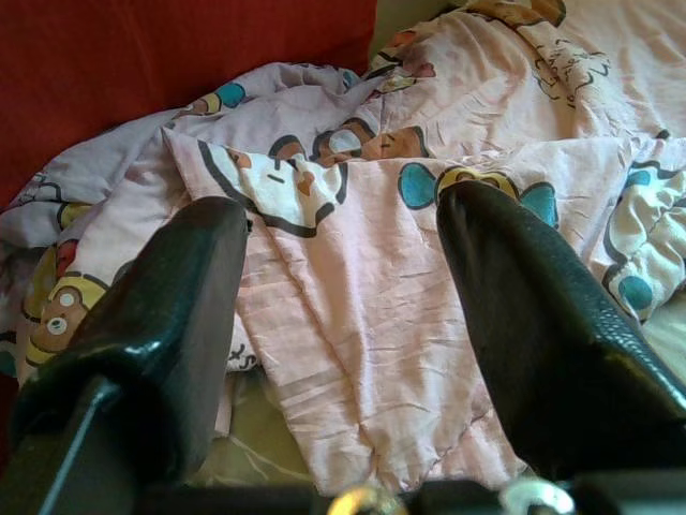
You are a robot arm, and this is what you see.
the surface at (650, 167)/the surface at (533, 76) closer to camera ... surface at (650, 167)
the surface at (449, 226) depth from viewpoint (mm) ... 96
the surface at (315, 181) z-depth (mm) ... 300
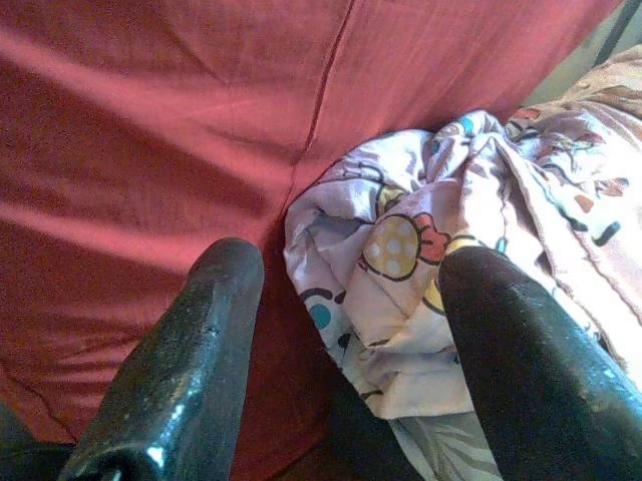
the surface at (93, 348)/the surface at (492, 442) closer to camera ... surface at (492, 442)
the surface at (384, 129) depth from viewpoint (mm) ... 360
the surface at (459, 282) z-depth (mm) ... 94
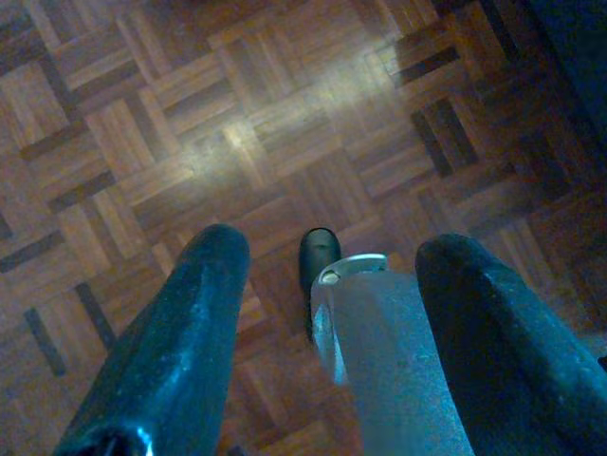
the surface at (508, 30) depth from viewpoint (mm) ... 661
the surface at (400, 45) z-depth (mm) ... 654
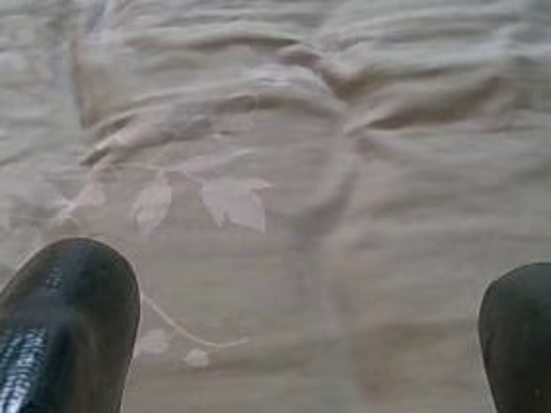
the surface at (291, 104) depth from viewpoint (mm) ... 322
the surface at (230, 365) z-depth (mm) ... 257
